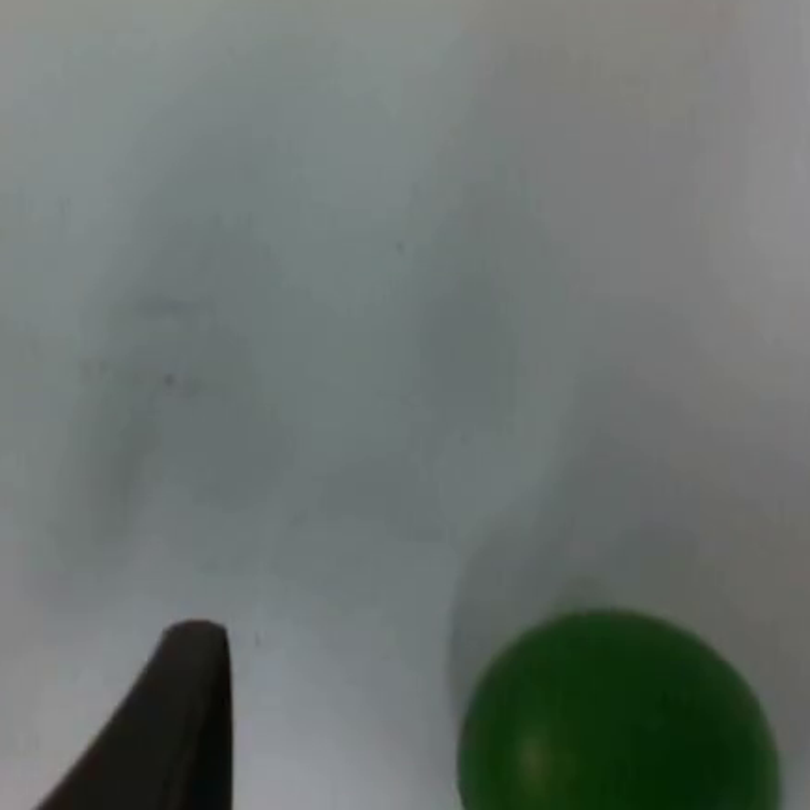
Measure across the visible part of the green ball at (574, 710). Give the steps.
Actual span: about 3.8 cm
Edges: (469, 710), (762, 710)
Span in pixels = 762 - 469 = 293 px
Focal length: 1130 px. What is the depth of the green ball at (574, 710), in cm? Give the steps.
Depth = focal length * actual span / span in pixels = 1130 * 3.8 / 293 = 14.7 cm
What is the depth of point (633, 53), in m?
0.195
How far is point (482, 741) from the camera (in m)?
0.157
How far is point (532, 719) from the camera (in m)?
0.152
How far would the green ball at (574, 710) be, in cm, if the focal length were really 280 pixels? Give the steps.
Depth = focal length * actual span / span in pixels = 280 * 3.8 / 293 = 3.6 cm
